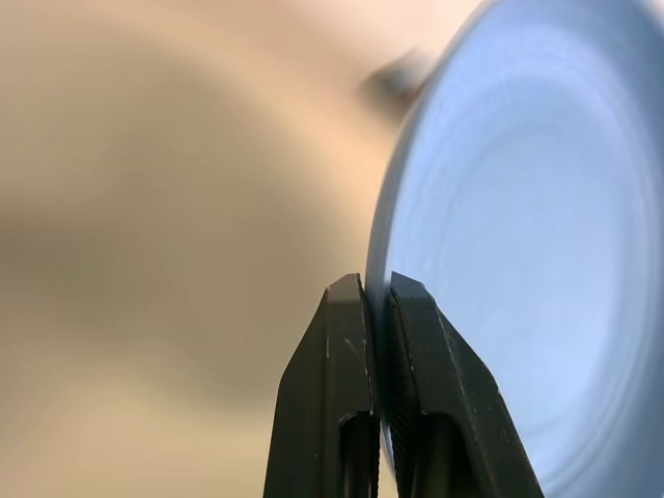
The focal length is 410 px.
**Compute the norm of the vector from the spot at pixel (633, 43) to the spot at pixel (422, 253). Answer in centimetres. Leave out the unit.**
13.3

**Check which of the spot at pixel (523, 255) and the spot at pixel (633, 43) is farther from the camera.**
spot at pixel (633, 43)

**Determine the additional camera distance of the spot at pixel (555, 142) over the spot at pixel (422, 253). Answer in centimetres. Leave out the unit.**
3.5

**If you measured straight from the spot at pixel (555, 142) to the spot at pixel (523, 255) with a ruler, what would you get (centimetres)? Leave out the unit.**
4.6

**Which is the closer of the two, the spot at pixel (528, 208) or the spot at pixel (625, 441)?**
spot at pixel (528, 208)

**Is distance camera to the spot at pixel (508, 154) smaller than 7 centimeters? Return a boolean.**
false

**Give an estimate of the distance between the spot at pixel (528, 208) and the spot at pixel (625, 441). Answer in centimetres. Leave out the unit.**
10.6

